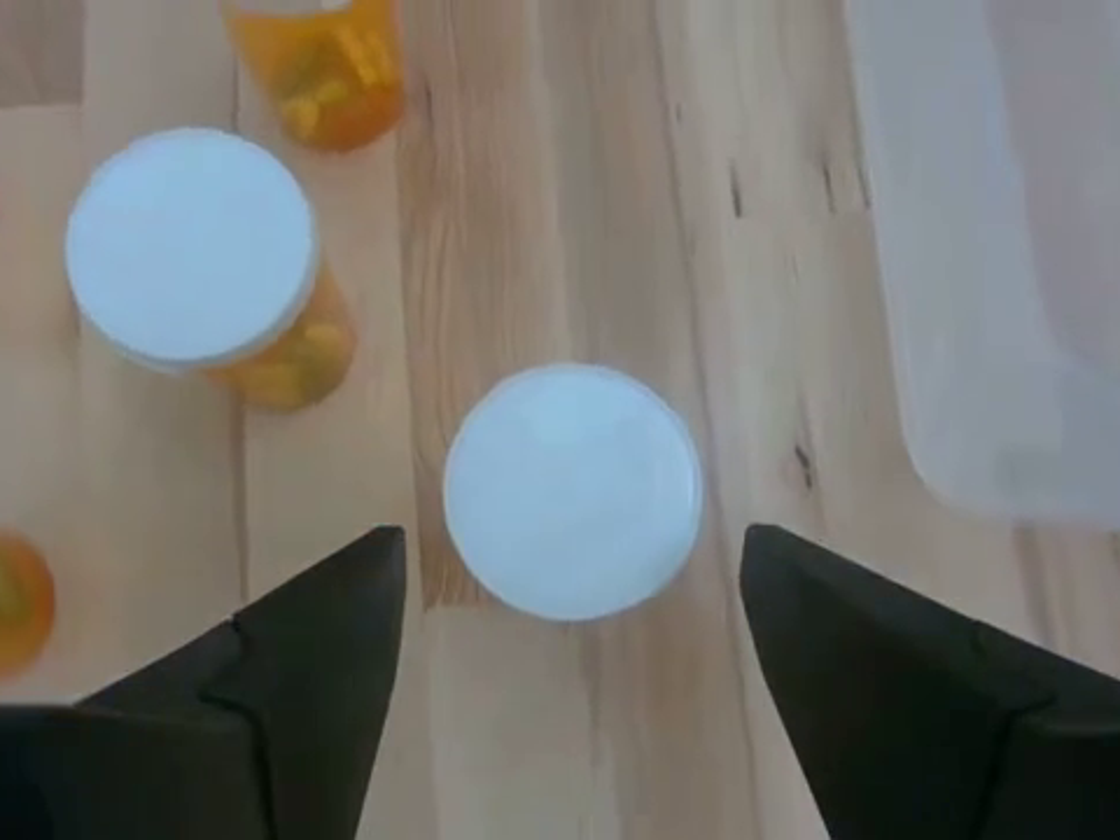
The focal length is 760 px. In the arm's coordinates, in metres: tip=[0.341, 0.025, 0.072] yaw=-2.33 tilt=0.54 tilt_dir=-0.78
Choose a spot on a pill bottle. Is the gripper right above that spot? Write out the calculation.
Pill bottle: at (572, 488)
Going straight down, the gripper lands at: (567, 554)
Error right in the picture ≈ 0.000 m
Error up in the picture ≈ 0.011 m
Picture right, in the arm's axes = (cos(yaw), sin(yaw)) = (cos(-2.33), sin(-2.33)) = (-0.688, -0.725)
Picture up, in the arm's axes = (-sin(yaw), cos(yaw)) = (0.725, -0.688)
Move = error right · picture right + error up · picture up = 0.000 · (-0.688, -0.725) + 0.011 · (0.725, -0.688) = (0.008, -0.008) m
New position = tip + move = (0.341, 0.025) + (0.008, -0.008) = (0.349, 0.017) m
Length of the move = √(0.008² + (-0.008)²) = 0.011 m
Lined up (within 0.02 m)? 0.011 < 0.02, so yes
